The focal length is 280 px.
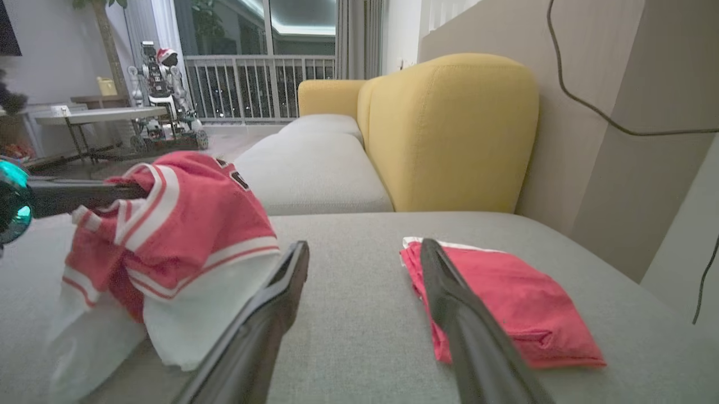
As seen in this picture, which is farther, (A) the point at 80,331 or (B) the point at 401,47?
(B) the point at 401,47

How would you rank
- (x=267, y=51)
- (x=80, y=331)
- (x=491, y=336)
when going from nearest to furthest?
(x=491, y=336) < (x=80, y=331) < (x=267, y=51)

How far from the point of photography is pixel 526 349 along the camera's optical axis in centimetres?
23.3

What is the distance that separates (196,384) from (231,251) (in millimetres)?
217

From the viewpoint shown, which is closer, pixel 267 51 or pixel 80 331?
pixel 80 331

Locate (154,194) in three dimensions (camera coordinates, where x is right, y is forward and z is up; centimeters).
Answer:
(-15.8, 21.0, 2.3)

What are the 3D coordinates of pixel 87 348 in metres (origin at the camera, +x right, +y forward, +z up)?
(-0.213, 0.206, -0.097)

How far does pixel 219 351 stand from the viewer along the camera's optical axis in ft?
0.213

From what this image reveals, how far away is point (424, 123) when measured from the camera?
631 mm

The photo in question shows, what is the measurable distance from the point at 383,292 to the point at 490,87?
1.742 ft

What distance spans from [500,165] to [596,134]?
0.193 m

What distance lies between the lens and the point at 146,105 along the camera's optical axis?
2592 millimetres

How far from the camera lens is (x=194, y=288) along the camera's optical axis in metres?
0.237

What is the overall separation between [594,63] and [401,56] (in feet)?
6.793

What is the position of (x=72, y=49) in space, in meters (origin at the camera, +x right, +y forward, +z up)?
(-2.779, 2.484, 1.692)

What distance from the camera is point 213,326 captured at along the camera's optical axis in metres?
0.246

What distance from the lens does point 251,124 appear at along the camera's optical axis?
401.9 cm

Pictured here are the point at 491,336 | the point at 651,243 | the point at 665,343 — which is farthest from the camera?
the point at 651,243

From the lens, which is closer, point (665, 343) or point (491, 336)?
point (491, 336)

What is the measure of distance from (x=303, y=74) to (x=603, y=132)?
3949 millimetres

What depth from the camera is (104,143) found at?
9.089 ft

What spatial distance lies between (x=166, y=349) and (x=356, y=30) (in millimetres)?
4008

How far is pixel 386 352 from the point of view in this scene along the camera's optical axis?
0.257 m
